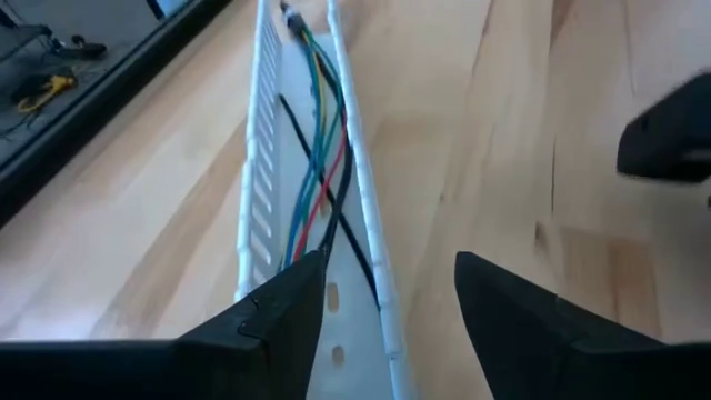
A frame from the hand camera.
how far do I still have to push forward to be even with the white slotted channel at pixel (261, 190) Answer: 76 mm
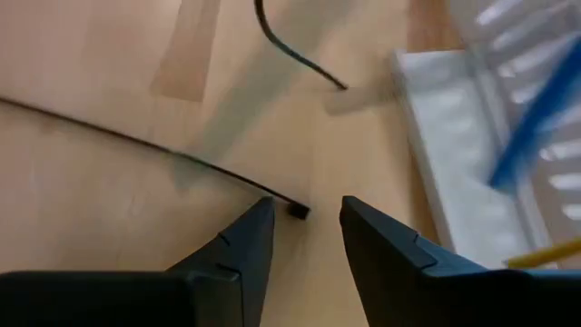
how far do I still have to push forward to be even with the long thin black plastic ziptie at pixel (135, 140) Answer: 8 mm
